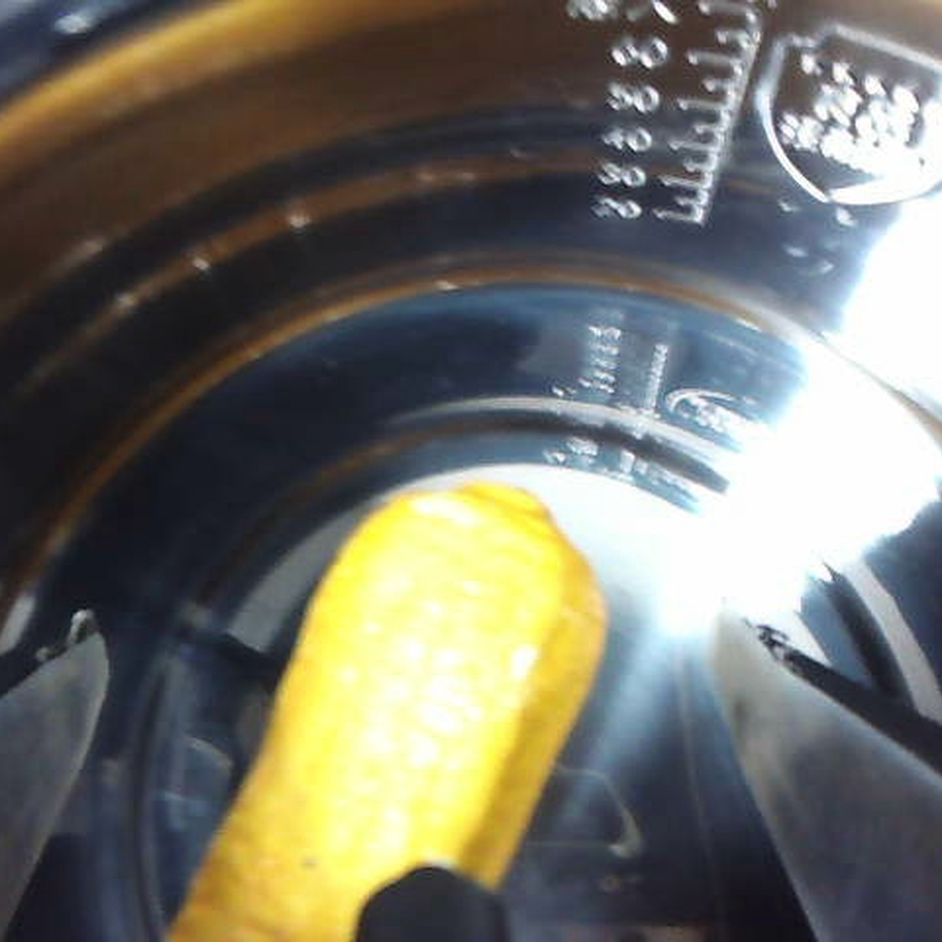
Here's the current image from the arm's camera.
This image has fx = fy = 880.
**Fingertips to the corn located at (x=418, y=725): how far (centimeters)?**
Estimated at 2.3 cm.

